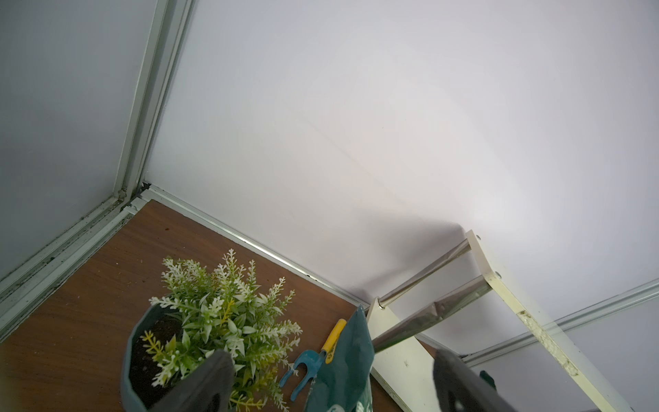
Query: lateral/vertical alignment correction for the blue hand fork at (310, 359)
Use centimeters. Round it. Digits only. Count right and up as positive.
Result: [-4, -33]
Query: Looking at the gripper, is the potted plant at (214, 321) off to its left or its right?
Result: left
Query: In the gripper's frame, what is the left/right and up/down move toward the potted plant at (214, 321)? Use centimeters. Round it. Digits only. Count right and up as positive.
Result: [-10, -8]
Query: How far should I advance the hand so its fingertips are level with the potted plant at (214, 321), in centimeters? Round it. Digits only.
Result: 8
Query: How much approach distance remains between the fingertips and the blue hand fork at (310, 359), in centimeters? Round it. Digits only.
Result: 21
